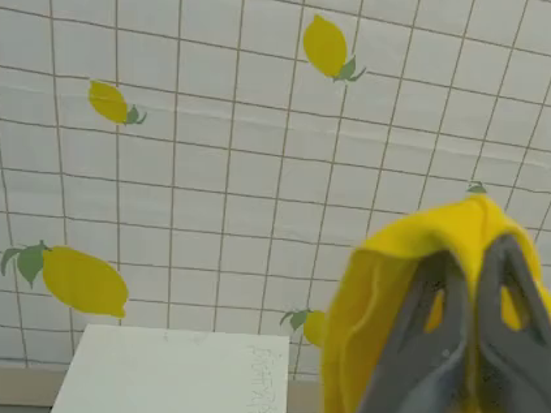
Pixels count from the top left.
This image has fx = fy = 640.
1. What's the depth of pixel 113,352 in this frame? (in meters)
The camera is 0.737m from pixel 113,352.
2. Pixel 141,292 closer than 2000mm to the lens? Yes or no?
Yes
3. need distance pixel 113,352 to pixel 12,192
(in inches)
~7.7in
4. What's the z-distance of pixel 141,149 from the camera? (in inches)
That's 25.0in.
